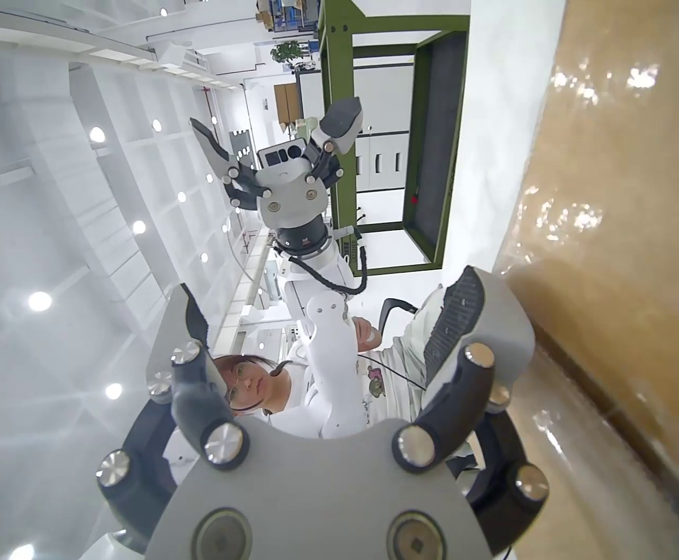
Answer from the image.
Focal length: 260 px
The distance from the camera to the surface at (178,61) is 4.2 m.
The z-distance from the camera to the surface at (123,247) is 3.9 m.
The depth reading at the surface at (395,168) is 1.7 m.
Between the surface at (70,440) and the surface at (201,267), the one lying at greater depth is the surface at (201,267).
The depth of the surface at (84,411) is 3.0 m.
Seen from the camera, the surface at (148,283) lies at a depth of 4.3 m.
